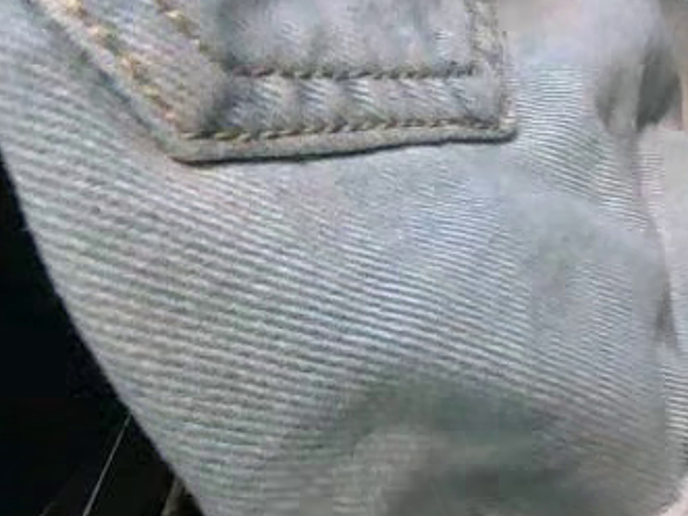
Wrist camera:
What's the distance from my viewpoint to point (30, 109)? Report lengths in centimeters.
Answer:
roughly 7.1 cm
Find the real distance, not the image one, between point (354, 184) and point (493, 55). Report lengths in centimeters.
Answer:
roughly 3.6 cm
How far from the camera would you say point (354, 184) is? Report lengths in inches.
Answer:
roughly 3.1 in
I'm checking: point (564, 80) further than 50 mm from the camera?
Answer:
yes
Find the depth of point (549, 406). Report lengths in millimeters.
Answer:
roughly 87 mm
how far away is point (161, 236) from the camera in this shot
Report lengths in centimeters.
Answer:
roughly 7.0 cm
